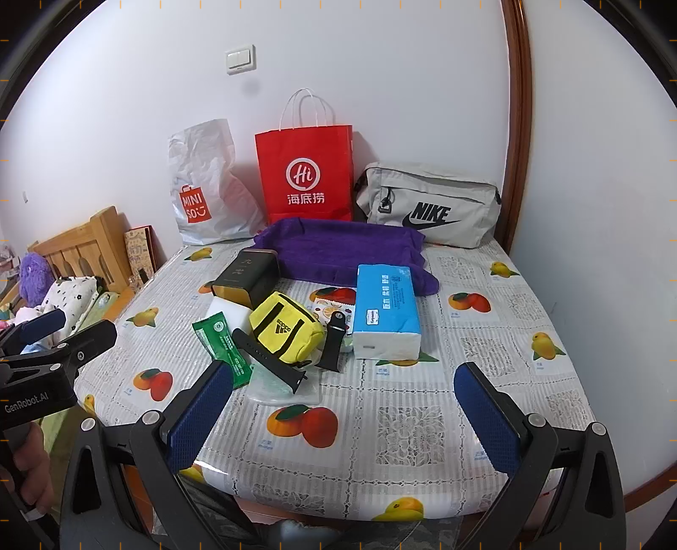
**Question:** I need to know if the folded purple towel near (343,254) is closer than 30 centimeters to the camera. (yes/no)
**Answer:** no

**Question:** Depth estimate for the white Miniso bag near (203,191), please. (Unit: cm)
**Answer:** approximately 52.7 centimeters

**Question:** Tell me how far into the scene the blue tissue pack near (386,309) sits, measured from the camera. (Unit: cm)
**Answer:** approximately 34.2 centimeters

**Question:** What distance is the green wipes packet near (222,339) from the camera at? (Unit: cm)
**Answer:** approximately 35.0 centimeters

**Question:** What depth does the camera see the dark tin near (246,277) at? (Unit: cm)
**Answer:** approximately 40.6 centimeters

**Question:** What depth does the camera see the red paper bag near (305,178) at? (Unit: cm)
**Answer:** approximately 59.7 centimeters

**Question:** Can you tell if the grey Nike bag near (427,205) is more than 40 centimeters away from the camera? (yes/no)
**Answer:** yes

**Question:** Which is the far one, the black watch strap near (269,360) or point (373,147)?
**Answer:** point (373,147)

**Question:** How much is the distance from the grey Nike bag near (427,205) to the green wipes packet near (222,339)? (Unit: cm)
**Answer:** approximately 51.0 centimeters

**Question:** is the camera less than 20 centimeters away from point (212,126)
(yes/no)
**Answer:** no

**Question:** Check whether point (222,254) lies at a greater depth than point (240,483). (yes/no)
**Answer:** yes

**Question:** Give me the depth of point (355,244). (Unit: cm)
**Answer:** approximately 60.1 centimeters

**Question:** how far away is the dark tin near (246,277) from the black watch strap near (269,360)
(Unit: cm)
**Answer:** approximately 15.6 centimeters

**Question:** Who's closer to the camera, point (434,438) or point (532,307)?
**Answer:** point (434,438)

